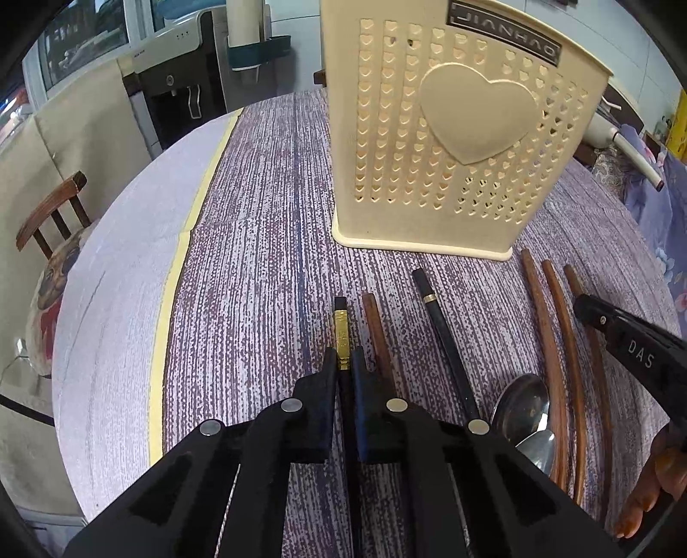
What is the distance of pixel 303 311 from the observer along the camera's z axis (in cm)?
14.4

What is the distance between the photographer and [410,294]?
0.491ft

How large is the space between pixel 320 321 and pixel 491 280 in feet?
0.373

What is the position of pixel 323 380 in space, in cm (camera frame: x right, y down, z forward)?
(-0.7, 3.3, 8.9)

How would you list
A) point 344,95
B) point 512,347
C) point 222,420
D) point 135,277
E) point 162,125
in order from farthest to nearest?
1. point 162,125
2. point 135,277
3. point 512,347
4. point 222,420
5. point 344,95

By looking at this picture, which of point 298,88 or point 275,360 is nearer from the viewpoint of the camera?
point 275,360

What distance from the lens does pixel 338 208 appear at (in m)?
0.150

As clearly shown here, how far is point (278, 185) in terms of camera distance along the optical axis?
206mm

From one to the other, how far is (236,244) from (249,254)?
0.016m

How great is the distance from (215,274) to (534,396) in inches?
7.68

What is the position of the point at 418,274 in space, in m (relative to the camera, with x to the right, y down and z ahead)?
(0.044, -0.008, 0.151)

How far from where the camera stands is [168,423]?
105 mm

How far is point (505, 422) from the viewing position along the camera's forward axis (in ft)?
0.299

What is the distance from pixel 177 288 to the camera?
0.494 feet

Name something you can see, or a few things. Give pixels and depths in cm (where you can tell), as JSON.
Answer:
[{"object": "cream perforated utensil holder", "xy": [454, 145], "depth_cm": 10.0}, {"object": "gold band", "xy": [342, 330]}, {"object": "wooden chair", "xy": [51, 210]}, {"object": "brown chopstick", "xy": [375, 330], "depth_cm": 13.4}]

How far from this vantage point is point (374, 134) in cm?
10.3

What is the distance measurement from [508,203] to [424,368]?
4.13 inches

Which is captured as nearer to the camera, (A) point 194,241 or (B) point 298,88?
(A) point 194,241
